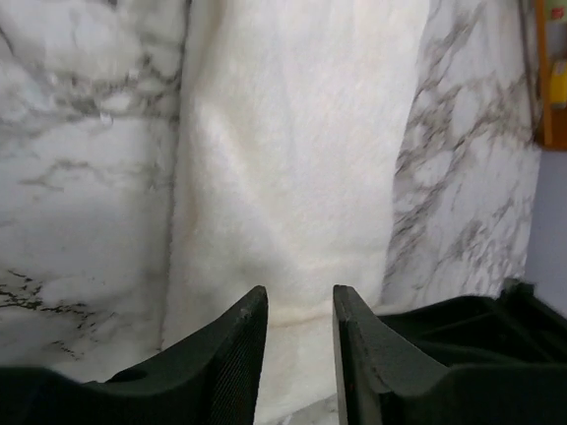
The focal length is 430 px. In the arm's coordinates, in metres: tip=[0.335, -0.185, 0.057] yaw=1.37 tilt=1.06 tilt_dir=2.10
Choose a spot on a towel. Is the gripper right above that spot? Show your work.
Towel: pixel (299, 66)
Where the gripper would land: (227, 274)
Offset right in the picture ≈ 0.043 m
Offset up in the picture ≈ 0.082 m
Picture right, in the arm's axes = (cos(yaw), sin(yaw)) = (cos(1.37), sin(1.37)) = (0.199, 0.980)
Picture up, in the arm's axes = (-sin(yaw), cos(yaw)) = (-0.980, 0.199)
Move = offset right × picture right + offset up × picture up = 0.043 × (0.199, 0.980) + 0.082 × (-0.980, 0.199) = (-0.072, 0.058) m
New position = tip + move = (0.335, -0.185) + (-0.072, 0.058) = (0.263, -0.127) m
Length of the move = √((-0.072)² + 0.058²) = 0.092 m
Lined up (within 0.02 m)? 0.092 ≥ 0.02, so no
